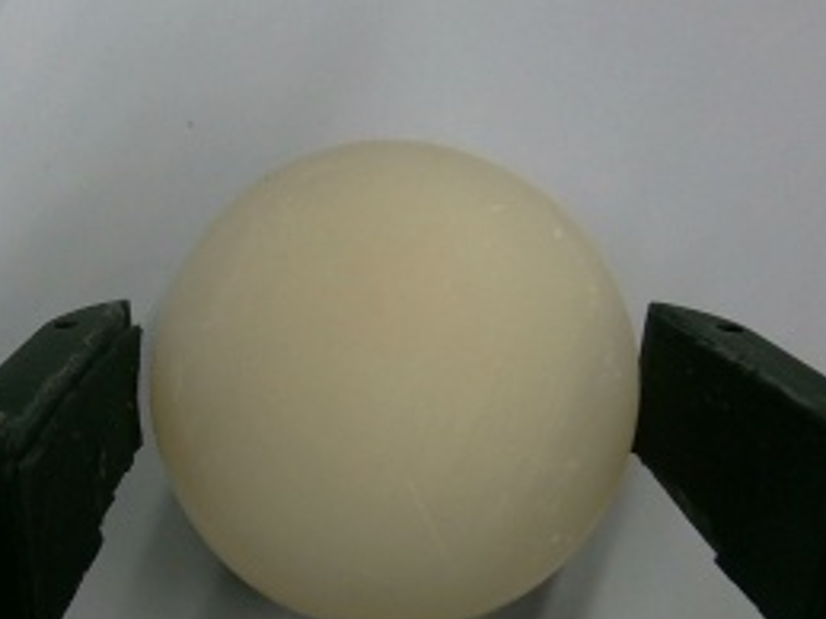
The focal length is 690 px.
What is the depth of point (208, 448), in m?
0.077
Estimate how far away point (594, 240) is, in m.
0.128
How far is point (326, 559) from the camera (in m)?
0.084
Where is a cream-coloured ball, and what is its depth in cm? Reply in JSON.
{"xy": [397, 378], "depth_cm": 7.3}
